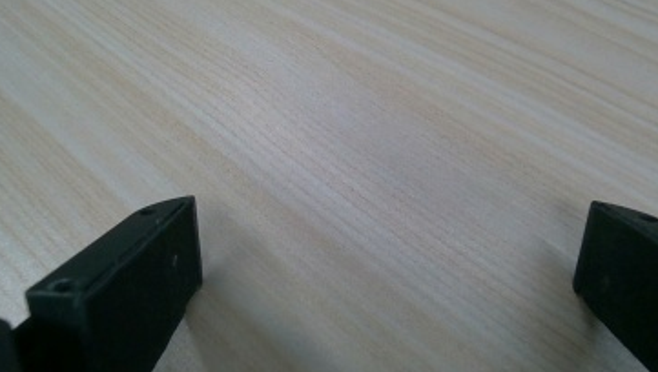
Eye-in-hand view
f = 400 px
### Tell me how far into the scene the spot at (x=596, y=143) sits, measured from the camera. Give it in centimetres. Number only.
11.2

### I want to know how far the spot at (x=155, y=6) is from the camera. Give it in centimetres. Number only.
14.5

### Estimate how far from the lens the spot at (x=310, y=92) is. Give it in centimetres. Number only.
12.4

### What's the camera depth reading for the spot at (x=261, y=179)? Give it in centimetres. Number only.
11.1

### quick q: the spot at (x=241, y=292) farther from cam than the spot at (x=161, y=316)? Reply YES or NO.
YES.

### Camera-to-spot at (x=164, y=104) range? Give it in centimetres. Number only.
12.4

